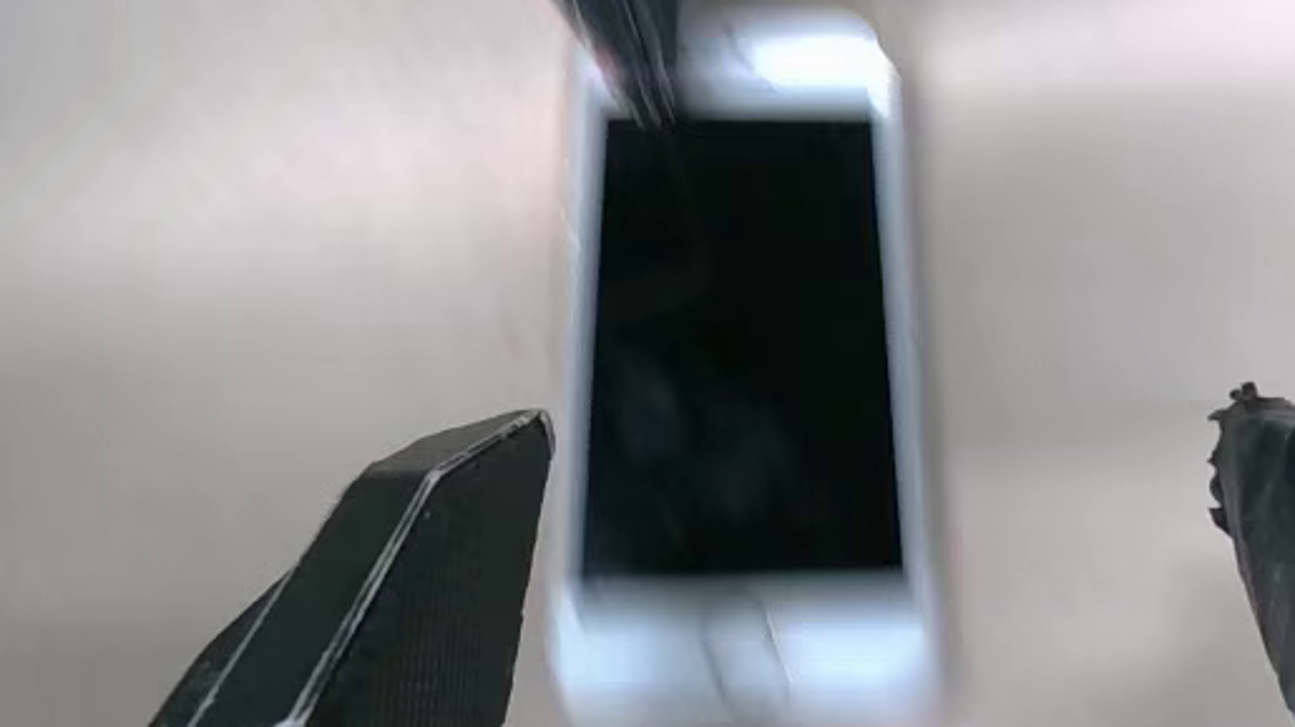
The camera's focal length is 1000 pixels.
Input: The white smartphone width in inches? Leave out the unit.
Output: 2
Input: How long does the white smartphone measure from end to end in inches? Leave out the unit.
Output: 5
